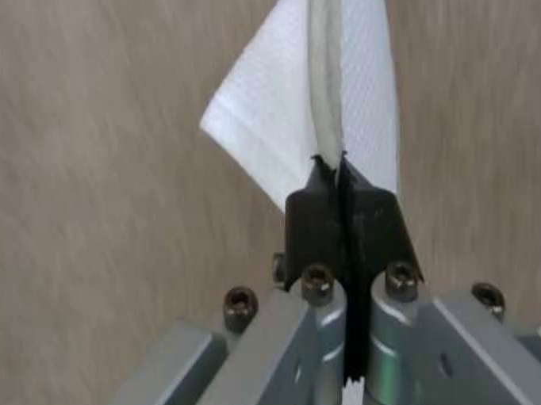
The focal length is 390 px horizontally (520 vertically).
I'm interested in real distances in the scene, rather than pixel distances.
Input: How much is the distance from the spot at pixel (205, 14) to the spot at pixel (409, 205)?
Output: 20.1cm or so.
Input: How much is the distance from the spot at pixel (101, 205) to the spot at pixel (139, 319)?
Output: 7.2cm or so.
Input: How much is the distance from the spot at pixel (477, 101) to the spot at pixel (485, 46)?
Output: 3.6cm or so.
Input: Find the depth of the spot at pixel (485, 46).
Output: I'd estimate 28.2cm.
Input: What's the depth to the spot at pixel (477, 101)?
Output: Its depth is about 27.5cm.
